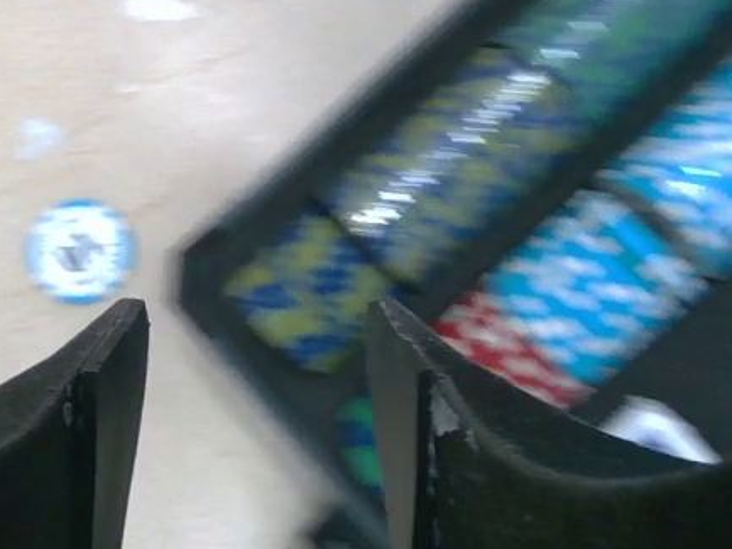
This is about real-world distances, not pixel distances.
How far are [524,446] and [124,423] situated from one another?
6.6 cm

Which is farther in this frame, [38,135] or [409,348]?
[38,135]

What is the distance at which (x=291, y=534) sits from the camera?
0.889 ft

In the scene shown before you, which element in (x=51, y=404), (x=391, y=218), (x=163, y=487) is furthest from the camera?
(x=163, y=487)

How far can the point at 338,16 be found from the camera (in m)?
0.275

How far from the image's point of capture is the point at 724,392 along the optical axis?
0.220 metres

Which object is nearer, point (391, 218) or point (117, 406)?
point (117, 406)

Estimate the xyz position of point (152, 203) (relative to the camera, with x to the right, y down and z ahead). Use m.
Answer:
(-0.082, -0.027, 0.273)

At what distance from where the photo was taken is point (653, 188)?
208 millimetres

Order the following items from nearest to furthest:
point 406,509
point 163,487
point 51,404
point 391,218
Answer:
point 51,404, point 406,509, point 391,218, point 163,487

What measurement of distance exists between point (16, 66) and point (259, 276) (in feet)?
0.497

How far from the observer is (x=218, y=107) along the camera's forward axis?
0.900 feet

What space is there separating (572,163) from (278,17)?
12.6cm

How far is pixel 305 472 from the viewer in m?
0.271

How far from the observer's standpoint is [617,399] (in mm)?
219

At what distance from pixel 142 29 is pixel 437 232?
15.1cm

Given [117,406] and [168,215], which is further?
[168,215]

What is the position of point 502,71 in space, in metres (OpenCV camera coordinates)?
(0.038, -0.057, 0.210)

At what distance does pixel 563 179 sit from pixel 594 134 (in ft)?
0.052

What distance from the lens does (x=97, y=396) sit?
95 millimetres

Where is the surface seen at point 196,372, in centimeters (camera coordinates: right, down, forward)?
(-6.4, 3.7, 27.2)

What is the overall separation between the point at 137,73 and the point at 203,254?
9.7cm

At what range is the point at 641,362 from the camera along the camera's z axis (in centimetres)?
22.0
